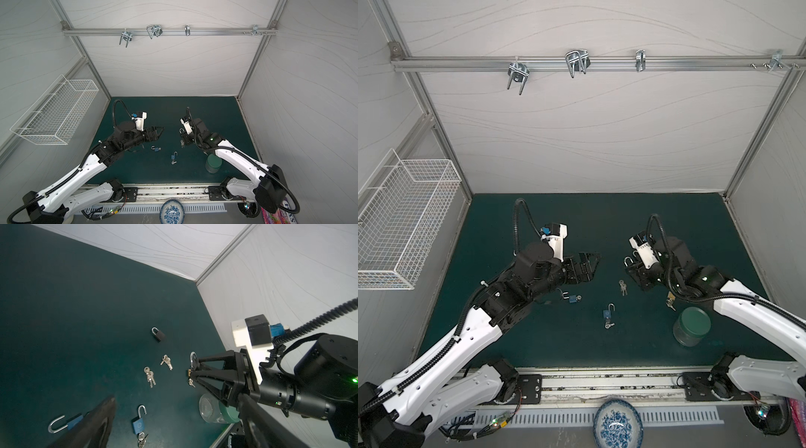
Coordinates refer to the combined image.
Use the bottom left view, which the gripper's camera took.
| the point at x=183, y=327 camera distance | 57.1 centimetres |
| depth order the point at x=238, y=293 vs the shut black padlock near x=158, y=335 - farther | the point at x=238, y=293 |
| Euclidean the point at x=268, y=349–the shut black padlock near x=158, y=335 | 33.8 centimetres |
| est. distance the point at x=273, y=233 to the point at x=183, y=327 | 57.5 centimetres |
| the point at x=268, y=349 distance from viewpoint | 17.0 centimetres |
